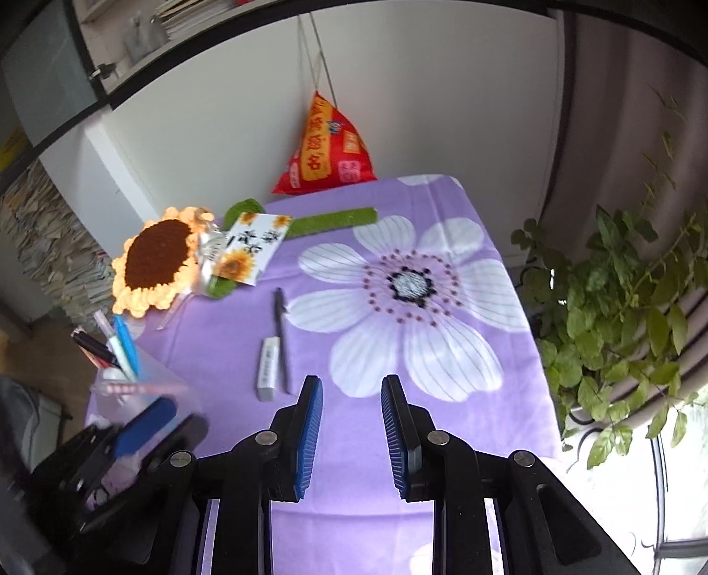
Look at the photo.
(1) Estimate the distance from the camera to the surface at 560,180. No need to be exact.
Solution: around 0.62 metres
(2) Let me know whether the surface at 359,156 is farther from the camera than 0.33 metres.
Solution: yes
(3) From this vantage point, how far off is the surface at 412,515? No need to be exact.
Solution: around 0.16 metres
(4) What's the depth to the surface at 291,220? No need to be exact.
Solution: around 0.36 metres
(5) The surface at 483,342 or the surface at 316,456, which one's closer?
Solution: the surface at 316,456
